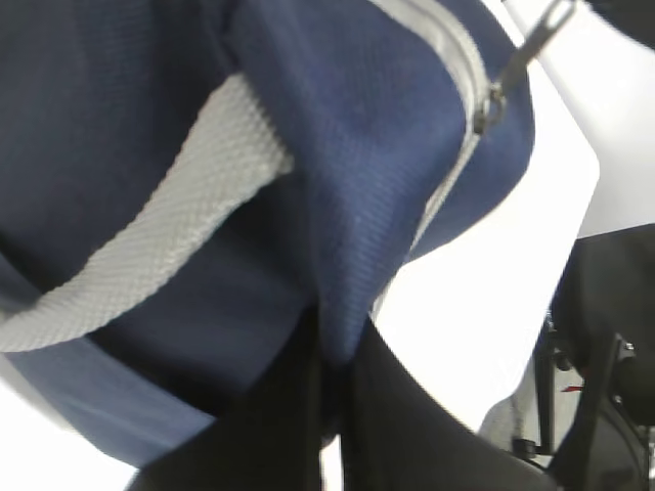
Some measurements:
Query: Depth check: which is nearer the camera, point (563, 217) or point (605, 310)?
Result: Point (563, 217) is closer.
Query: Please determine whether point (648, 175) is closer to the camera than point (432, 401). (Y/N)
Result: N
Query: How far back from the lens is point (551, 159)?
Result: Roughly 24.2 inches from the viewpoint.
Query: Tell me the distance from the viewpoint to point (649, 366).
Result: Close to 20.1 inches.
